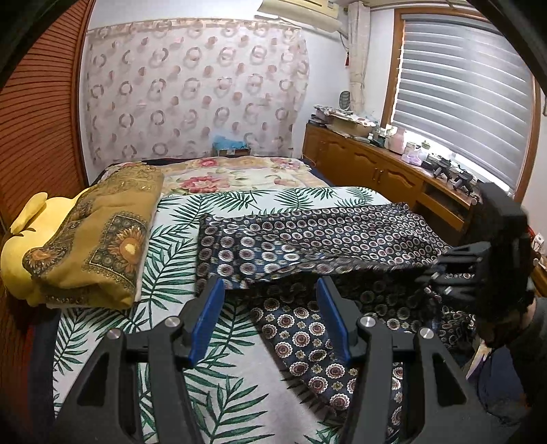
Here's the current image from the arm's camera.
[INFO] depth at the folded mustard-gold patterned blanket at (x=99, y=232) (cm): 19.3
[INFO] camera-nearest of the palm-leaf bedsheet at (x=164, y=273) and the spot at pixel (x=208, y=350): spot at pixel (x=208, y=350)
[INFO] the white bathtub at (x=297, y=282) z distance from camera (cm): no white bathtub in view
